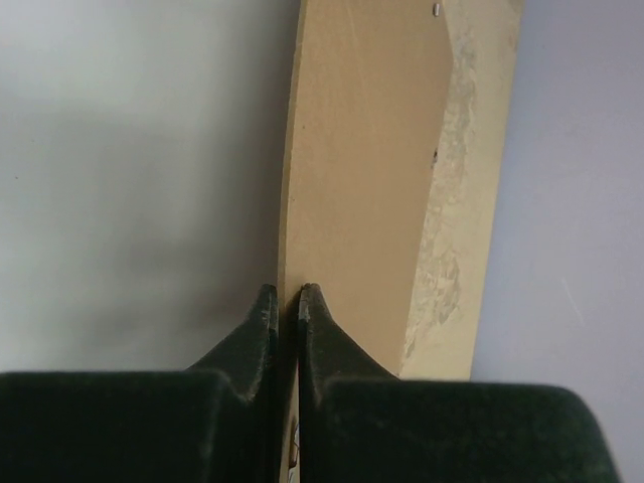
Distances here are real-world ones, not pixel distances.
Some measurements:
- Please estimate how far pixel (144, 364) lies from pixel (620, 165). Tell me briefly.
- About 53.3 cm, straight-line.
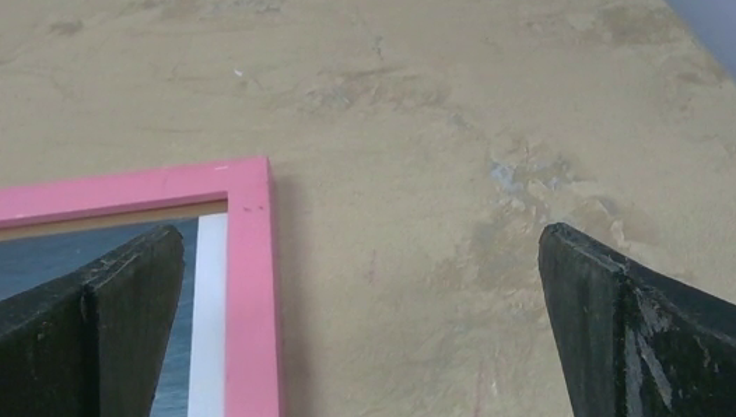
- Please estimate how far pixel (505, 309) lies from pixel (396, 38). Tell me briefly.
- About 19.8 cm, straight-line.
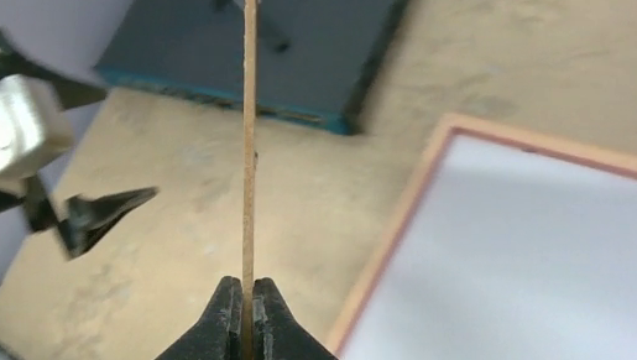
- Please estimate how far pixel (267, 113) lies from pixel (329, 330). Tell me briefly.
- About 29.4 cm, straight-line.
